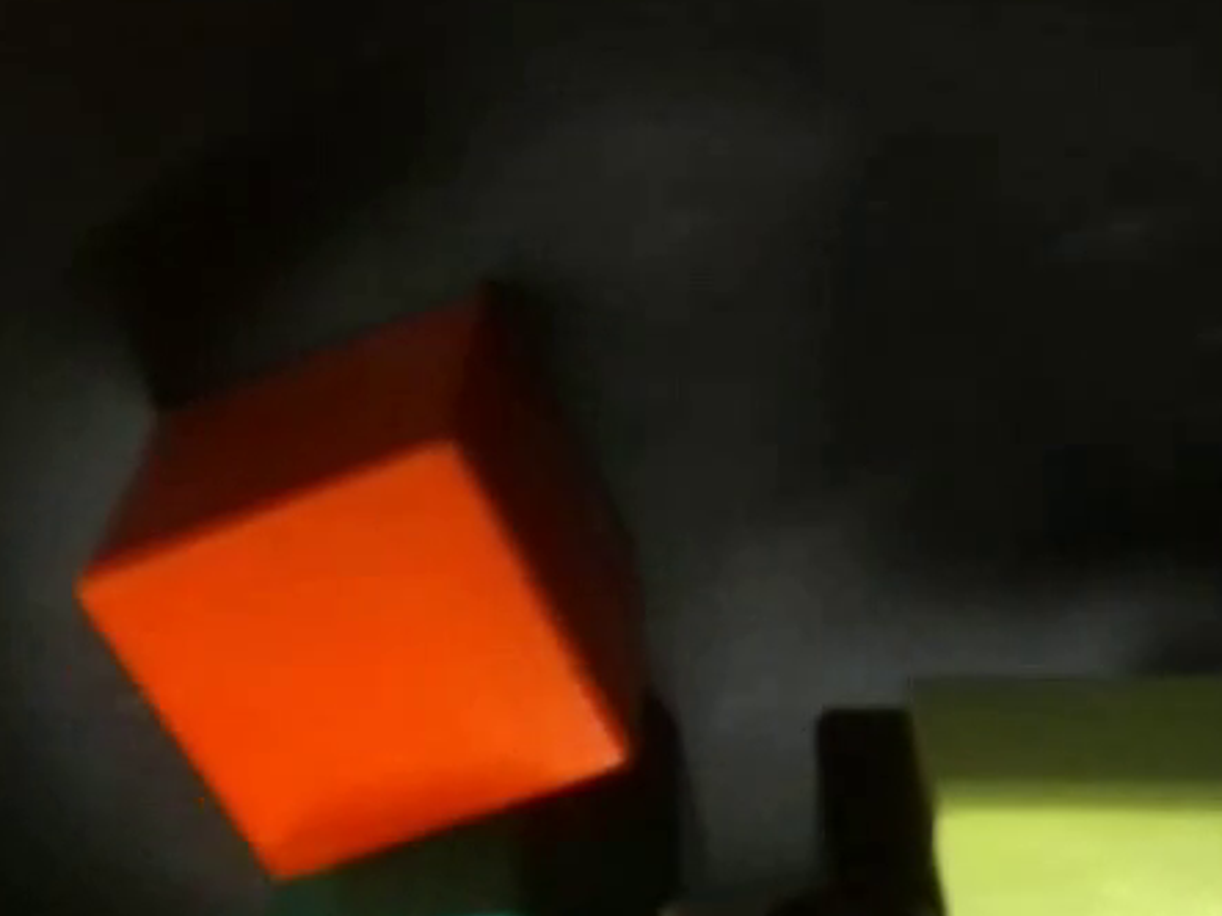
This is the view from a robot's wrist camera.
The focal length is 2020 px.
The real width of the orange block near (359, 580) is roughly 4.1 cm.
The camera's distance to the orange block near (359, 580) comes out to 15.7 cm.
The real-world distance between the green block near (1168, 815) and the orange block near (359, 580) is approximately 6.4 cm.
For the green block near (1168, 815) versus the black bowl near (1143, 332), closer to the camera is the green block.
